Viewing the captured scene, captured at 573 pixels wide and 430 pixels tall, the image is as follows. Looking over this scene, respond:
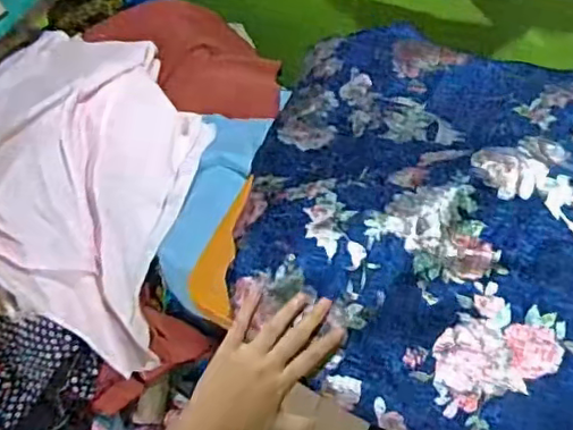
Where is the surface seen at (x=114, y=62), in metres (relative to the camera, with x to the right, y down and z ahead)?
(-0.276, -0.249, 1.118)

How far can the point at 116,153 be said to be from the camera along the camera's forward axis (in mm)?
1118

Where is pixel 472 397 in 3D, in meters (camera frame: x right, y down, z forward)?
(0.167, 0.163, 0.586)

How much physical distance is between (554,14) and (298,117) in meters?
0.654

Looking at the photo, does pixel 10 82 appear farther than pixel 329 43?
Yes

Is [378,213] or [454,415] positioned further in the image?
[378,213]

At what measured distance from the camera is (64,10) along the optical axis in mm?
1303

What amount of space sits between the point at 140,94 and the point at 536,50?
2.430 ft

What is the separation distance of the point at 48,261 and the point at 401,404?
2.471ft

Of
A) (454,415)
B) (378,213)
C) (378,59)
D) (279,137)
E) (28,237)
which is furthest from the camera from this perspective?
(28,237)

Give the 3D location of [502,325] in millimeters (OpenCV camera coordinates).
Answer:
(202, 103, 606)

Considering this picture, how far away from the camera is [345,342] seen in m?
0.619

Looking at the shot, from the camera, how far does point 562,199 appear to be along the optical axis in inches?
26.03

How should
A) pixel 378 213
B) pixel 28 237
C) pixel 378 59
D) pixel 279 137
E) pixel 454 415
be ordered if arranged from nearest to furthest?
1. pixel 454 415
2. pixel 378 213
3. pixel 279 137
4. pixel 378 59
5. pixel 28 237

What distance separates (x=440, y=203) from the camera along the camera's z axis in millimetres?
657

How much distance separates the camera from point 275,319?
2.048ft

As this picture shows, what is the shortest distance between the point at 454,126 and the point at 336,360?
0.344m

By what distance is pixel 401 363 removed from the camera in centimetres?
61.1

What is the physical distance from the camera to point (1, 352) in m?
1.359

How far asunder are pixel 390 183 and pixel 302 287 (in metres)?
0.152

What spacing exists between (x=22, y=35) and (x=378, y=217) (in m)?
0.867

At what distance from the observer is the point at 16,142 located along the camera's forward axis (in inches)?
45.60
